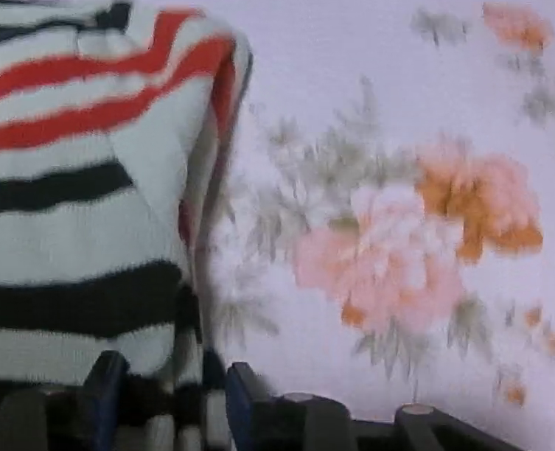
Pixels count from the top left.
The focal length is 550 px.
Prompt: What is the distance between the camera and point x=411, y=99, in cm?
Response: 28.6 cm from the camera.

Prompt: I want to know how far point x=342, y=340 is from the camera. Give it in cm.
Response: It's about 19.2 cm away.

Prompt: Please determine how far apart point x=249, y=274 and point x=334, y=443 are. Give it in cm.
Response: About 13.0 cm, straight-line.

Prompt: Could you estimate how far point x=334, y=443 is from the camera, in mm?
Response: The camera is 81 mm from point x=334, y=443.

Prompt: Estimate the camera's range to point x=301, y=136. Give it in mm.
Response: I'd say 259 mm.

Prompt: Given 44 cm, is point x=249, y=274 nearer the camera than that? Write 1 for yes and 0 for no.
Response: 1

